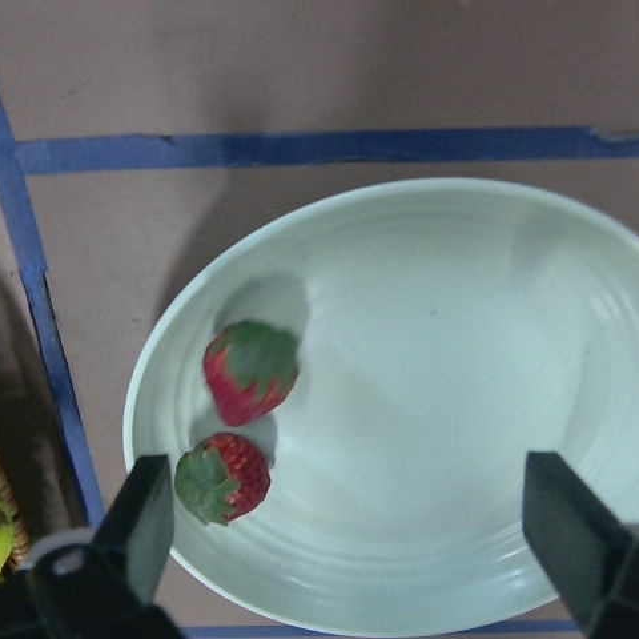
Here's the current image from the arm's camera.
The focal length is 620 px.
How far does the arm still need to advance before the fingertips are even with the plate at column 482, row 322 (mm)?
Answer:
56 mm
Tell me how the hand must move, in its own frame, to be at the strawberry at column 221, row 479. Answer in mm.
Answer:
left by 40 mm, down by 27 mm and forward by 48 mm
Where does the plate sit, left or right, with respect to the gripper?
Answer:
right
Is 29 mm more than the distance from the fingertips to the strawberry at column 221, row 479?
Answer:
nope
